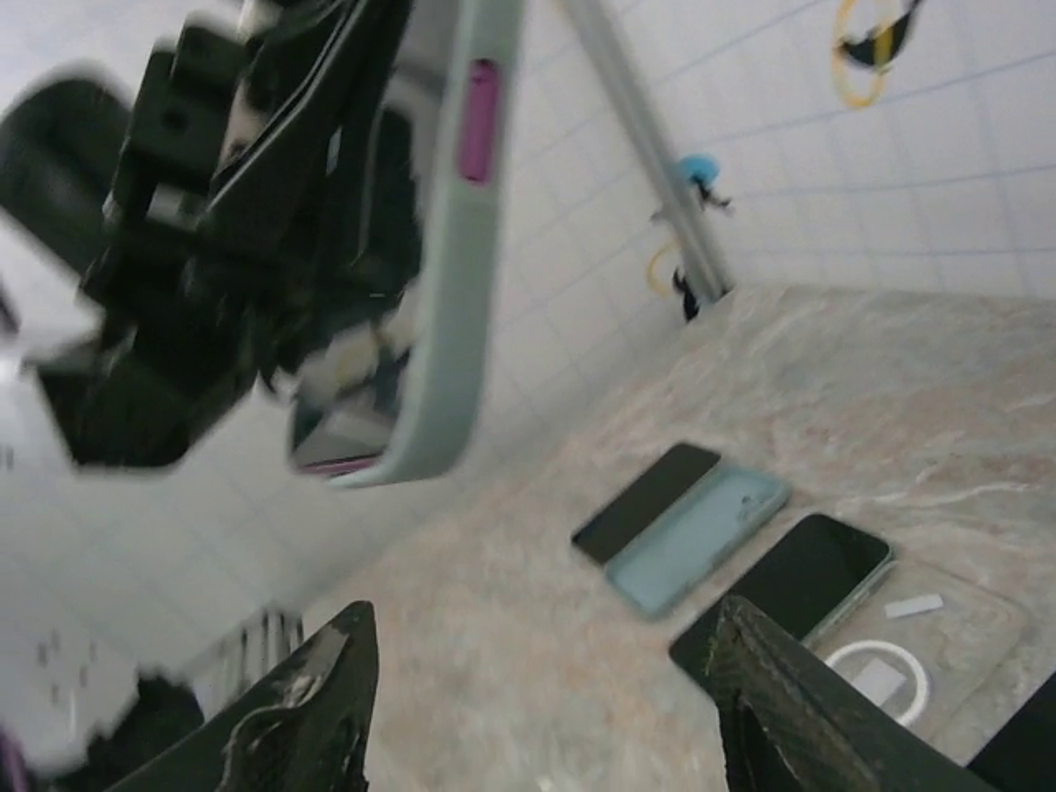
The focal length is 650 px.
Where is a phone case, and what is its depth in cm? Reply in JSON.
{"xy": [731, 502], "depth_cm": 51.3}
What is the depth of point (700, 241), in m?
0.895
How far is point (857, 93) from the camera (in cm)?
57.3
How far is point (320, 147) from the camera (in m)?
0.165
